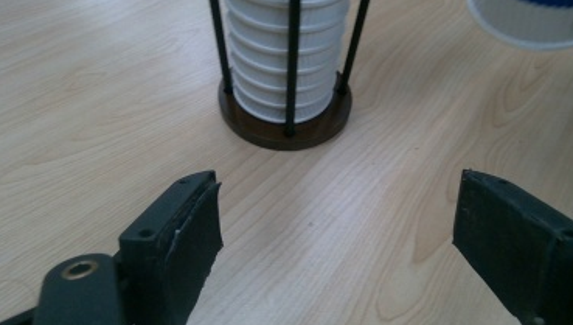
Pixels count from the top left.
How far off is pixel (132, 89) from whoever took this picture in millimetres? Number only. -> 280
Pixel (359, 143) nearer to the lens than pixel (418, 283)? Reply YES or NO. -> NO
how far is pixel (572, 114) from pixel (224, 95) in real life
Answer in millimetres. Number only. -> 309
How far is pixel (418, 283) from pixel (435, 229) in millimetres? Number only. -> 41
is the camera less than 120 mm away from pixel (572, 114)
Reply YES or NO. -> NO
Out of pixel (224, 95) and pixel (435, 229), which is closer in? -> pixel (435, 229)
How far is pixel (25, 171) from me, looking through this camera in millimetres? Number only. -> 228
